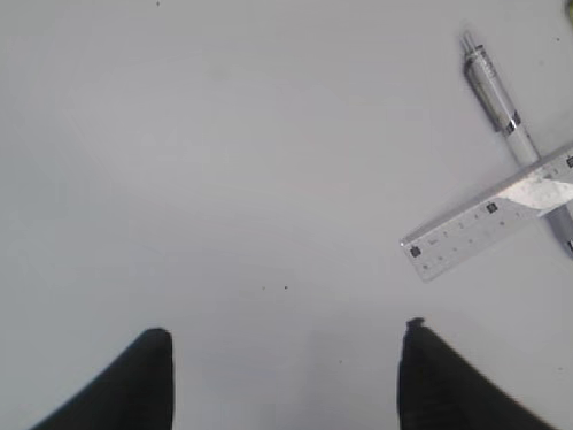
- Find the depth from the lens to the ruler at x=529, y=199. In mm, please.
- 325 mm
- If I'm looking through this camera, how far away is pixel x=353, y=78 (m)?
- 0.327 m
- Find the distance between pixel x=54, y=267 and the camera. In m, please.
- 0.322 m
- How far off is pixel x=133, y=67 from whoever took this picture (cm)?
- 32.3 cm
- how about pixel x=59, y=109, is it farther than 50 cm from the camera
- no
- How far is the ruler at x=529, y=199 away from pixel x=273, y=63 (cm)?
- 16.5 cm
